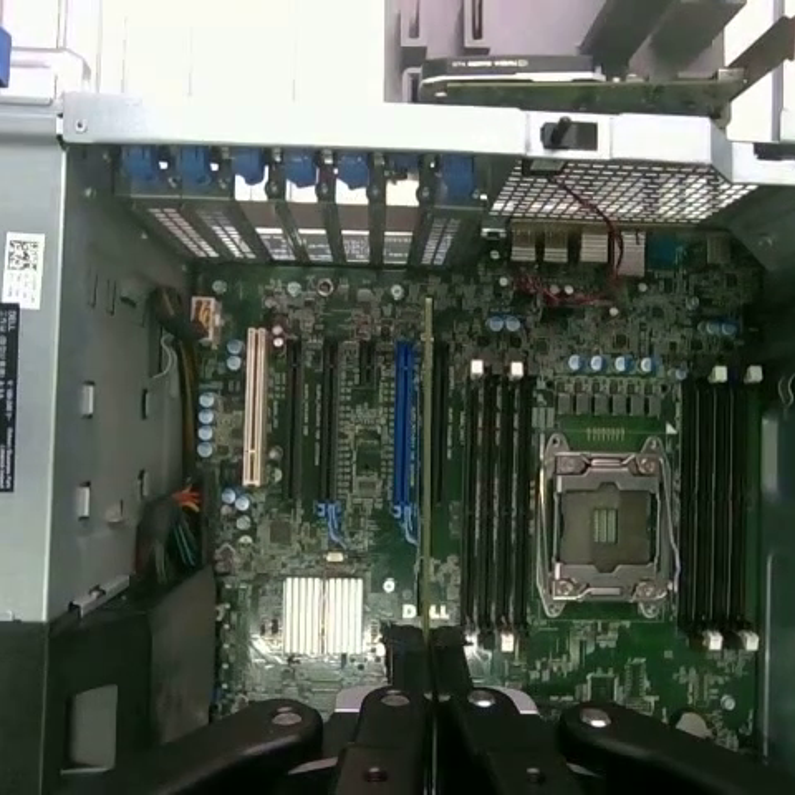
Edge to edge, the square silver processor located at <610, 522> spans 7.1 cm.
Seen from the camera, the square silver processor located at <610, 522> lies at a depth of 36.8 cm.
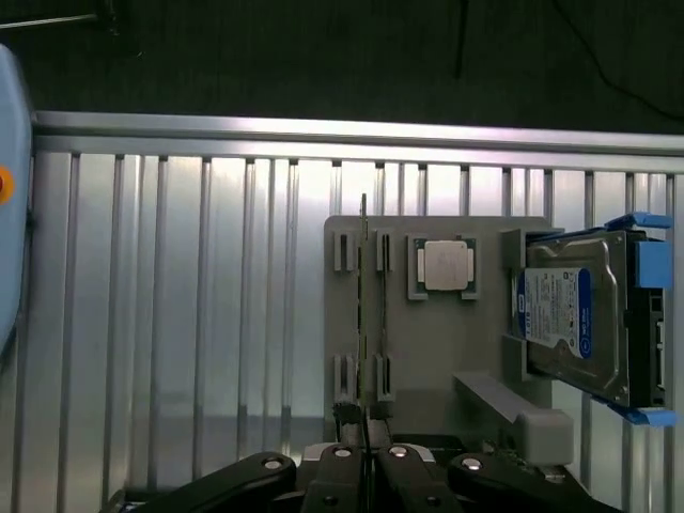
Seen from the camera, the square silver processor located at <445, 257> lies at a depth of 36.7 cm.
